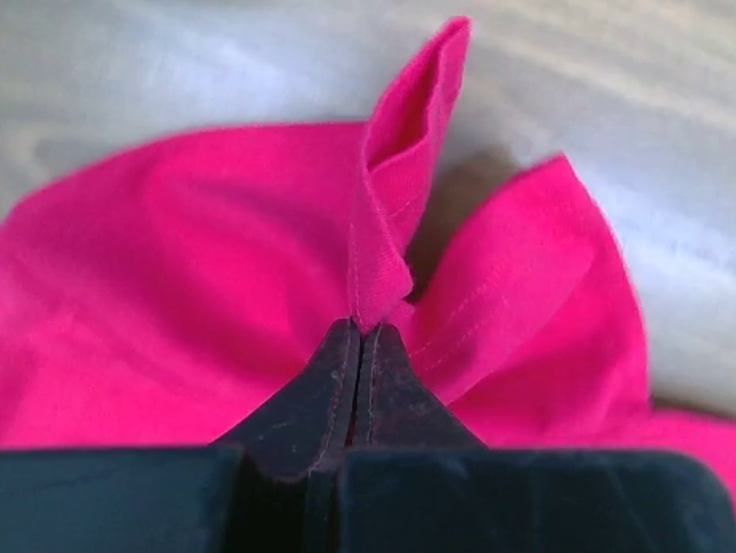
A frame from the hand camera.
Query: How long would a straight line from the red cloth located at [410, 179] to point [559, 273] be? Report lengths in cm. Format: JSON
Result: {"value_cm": 5.9}
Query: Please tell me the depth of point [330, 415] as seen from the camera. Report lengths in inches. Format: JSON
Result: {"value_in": 3.6}
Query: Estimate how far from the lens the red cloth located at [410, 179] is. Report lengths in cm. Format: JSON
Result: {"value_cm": 18.4}
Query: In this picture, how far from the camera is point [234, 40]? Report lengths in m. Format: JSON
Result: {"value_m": 0.195}
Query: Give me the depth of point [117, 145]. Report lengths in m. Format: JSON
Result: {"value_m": 0.202}
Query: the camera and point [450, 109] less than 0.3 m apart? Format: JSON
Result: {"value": true}
